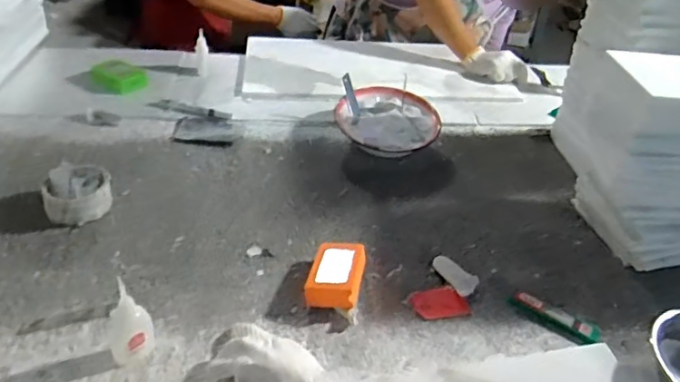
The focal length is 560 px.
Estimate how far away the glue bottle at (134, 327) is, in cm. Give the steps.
Opposite edges: (119, 277), (122, 366)
Real size ≈ 9.3 cm
Size in the image = sqrt((122 - 119)^2 + (366 - 277)^2) = 89 px
Depth = focal length * real size / size in the image = 560 * 9.3 / 89 = 58.5 cm
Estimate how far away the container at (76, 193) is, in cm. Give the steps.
Opposite edges: (41, 193), (112, 193)
Real size ≈ 10.2 cm
Size in the image = 112 - 41 = 71 px
Depth = focal length * real size / size in the image = 560 * 10.2 / 71 = 80.5 cm
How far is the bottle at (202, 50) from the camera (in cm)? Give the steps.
Opposite edges: (201, 28), (201, 77)
Real size ≈ 10.4 cm
Size in the image = 77 - 28 = 49 px
Depth = focal length * real size / size in the image = 560 * 10.4 / 49 = 118.9 cm
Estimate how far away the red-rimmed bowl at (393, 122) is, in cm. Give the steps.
Opposite edges: (334, 121), (441, 121)
Real size ≈ 20.2 cm
Size in the image = 441 - 334 = 107 px
Depth = focal length * real size / size in the image = 560 * 20.2 / 107 = 105.7 cm
